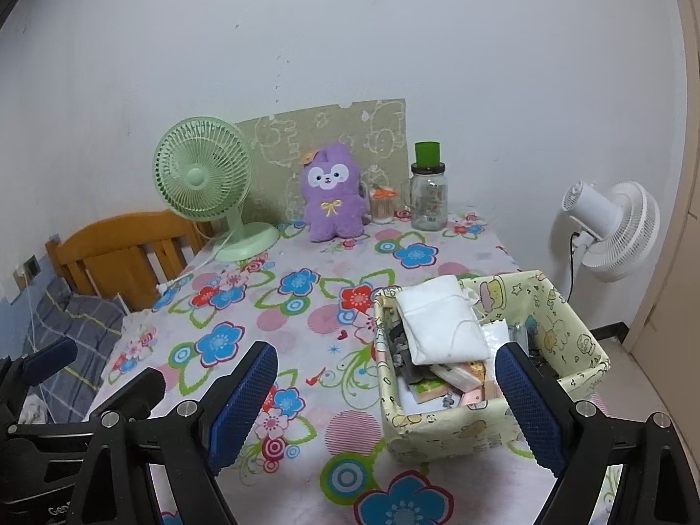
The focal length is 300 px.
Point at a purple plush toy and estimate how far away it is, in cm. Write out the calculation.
Location: (333, 200)
Edges: (302, 195), (358, 188)
Size in the image = sqrt((358 - 302)^2 + (195 - 188)^2) = 56 px
Real size: about 12.5 cm
Distance = focal length * real size / size in the image = 300 * 12.5 / 56 = 67.0 cm
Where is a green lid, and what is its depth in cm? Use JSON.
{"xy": [428, 154], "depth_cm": 57.2}
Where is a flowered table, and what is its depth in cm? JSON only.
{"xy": [309, 320], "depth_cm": 42.9}
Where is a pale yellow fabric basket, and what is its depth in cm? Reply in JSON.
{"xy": [491, 423], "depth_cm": 18.9}
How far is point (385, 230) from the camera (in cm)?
66.3
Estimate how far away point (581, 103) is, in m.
0.62
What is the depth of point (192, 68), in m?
0.53
